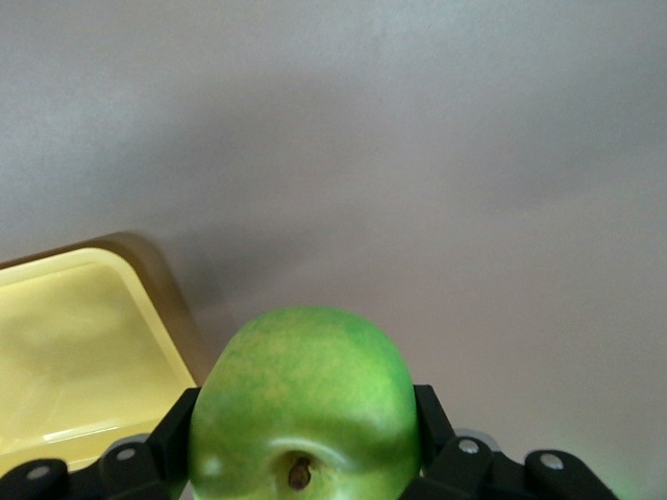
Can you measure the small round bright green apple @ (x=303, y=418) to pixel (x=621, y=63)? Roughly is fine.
0.39 m
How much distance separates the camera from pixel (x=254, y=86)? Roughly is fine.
0.33 m
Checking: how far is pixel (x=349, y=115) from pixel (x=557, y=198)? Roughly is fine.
0.21 m
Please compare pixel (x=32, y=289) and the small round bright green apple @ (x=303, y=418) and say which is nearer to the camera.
The small round bright green apple @ (x=303, y=418)
